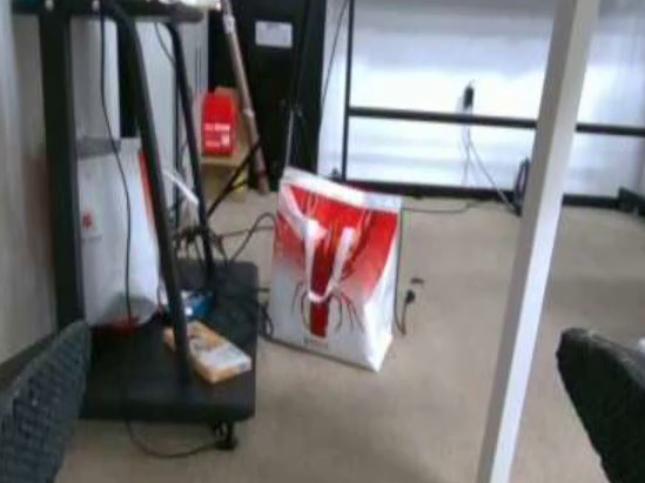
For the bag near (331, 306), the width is 1 foot.
